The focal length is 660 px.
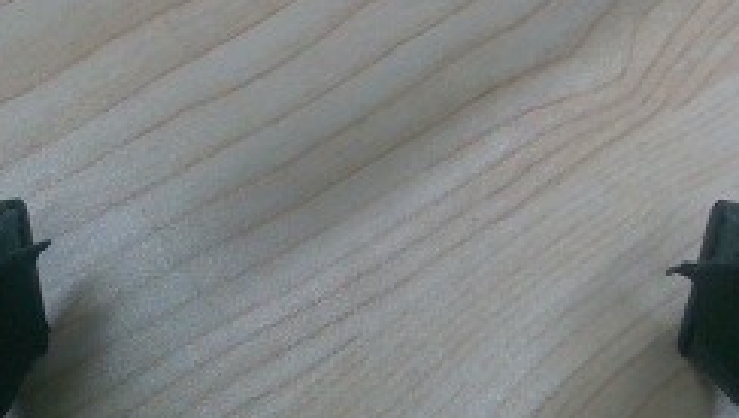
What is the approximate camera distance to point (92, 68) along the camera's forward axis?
0.12 m

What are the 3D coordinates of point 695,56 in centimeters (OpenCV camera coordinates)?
(6.5, -3.1, 13.9)

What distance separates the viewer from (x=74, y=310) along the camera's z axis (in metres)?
0.11

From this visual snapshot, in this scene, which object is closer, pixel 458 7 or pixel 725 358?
pixel 725 358

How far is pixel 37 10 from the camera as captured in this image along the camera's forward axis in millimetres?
130

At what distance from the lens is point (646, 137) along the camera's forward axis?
131 millimetres

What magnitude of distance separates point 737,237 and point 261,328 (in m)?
0.07

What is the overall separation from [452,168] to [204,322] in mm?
53

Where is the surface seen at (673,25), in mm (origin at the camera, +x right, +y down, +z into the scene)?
(62, -37, 142)

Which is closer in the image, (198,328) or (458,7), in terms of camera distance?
(198,328)

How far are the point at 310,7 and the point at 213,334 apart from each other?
70mm

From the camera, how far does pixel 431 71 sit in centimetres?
13.2

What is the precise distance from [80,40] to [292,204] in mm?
56

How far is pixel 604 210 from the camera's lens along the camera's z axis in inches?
4.94

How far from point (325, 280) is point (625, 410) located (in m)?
0.06

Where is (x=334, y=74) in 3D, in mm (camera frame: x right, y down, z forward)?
(-7, -26, 130)

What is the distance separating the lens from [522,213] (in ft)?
0.41

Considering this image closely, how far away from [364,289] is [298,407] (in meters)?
0.02

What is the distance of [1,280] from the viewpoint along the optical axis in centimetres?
7.7

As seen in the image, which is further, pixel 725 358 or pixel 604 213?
pixel 604 213

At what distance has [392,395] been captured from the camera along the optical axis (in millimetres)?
109
